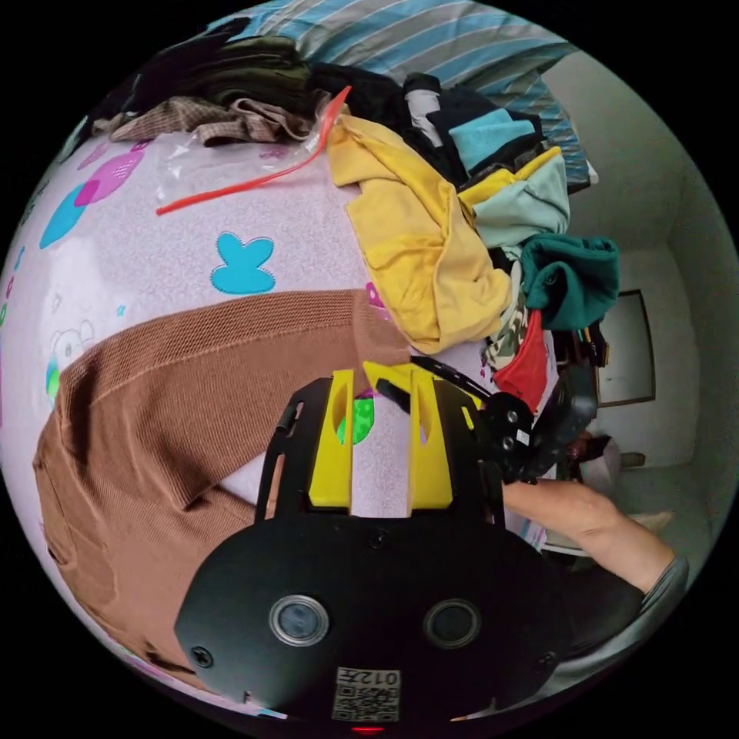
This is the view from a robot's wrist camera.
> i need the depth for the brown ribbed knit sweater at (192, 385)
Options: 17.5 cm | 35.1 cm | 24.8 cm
17.5 cm
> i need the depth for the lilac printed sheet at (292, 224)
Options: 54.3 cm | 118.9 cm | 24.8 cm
24.8 cm
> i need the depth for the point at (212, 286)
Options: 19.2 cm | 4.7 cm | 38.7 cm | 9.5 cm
19.2 cm
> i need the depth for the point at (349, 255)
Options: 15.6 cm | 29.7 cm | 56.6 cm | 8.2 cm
29.7 cm
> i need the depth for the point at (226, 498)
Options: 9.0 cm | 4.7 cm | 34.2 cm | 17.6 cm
17.6 cm
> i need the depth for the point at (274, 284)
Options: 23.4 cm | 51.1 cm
23.4 cm
